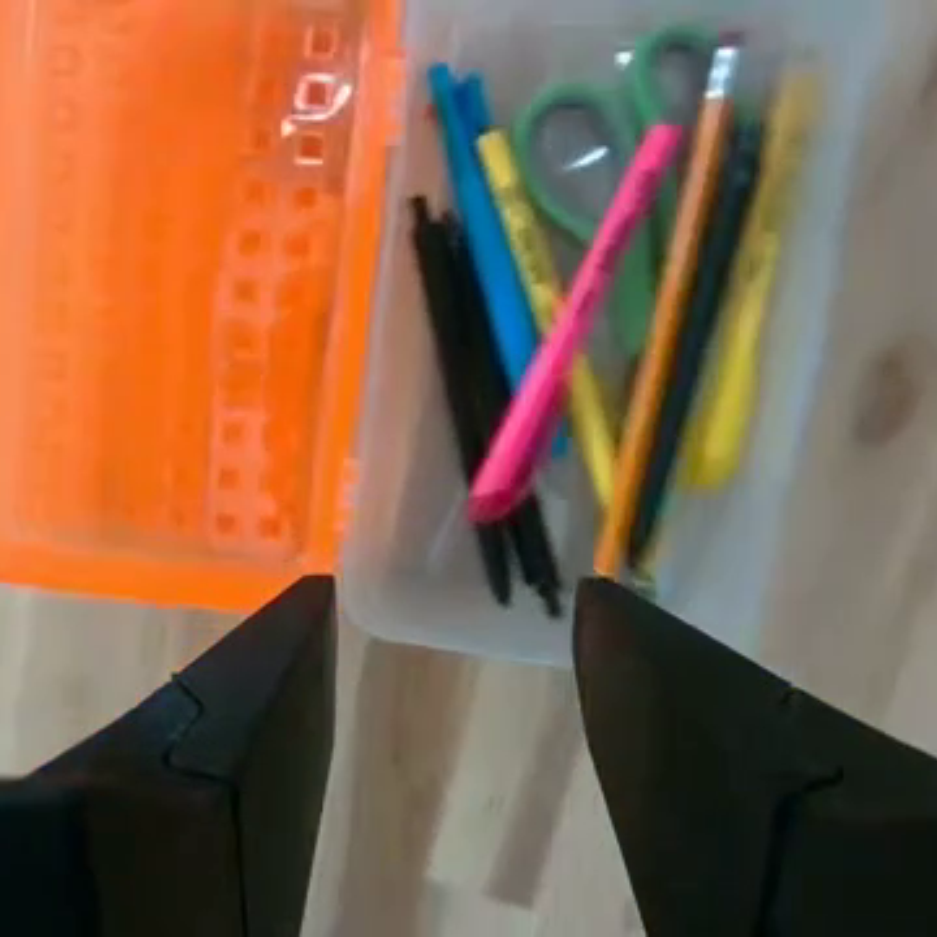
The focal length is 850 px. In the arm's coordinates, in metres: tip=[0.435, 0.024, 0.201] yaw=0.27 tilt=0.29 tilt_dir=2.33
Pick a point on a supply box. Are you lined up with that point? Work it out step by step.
Supply box: at (594, 342)
Where the gripper would land: (497, 490)
Error right in the picture ≈ 0.031 m
Error up in the picture ≈ 0.049 m
Picture right, in the arm's axes = (cos(yaw), sin(yaw)) = (cos(0.27), sin(0.27)) = (0.964, 0.267)
Picture up, in the arm's axes = (-sin(yaw), cos(yaw)) = (-0.267, 0.964)
Move = error right * picture right + error up * picture up = 0.031 * (0.964, 0.267) + 0.049 * (-0.267, 0.964) = (0.017, 0.056) m
New position = tip + move = (0.435, 0.024) + (0.017, 0.056) = (0.452, 0.080) m
Distance to move = sqrt(0.017^2 + 0.056^2) = 0.059 m
Lined up (within 0.02 m)? 0.059 >= 0.02, so no
